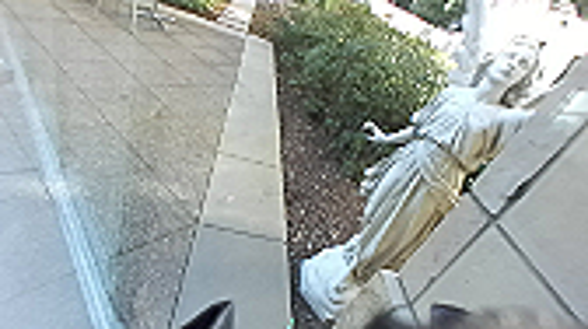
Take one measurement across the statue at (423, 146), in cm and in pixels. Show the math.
Actual span ≈ 118.9 cm
Endpoints: (301, 292), (516, 38)
Span in the image = √((516 − 301)² + (292 − 38)²) = 333 px
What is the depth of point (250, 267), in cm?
134.6
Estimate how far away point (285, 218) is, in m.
1.708
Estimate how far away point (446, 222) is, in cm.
66.4
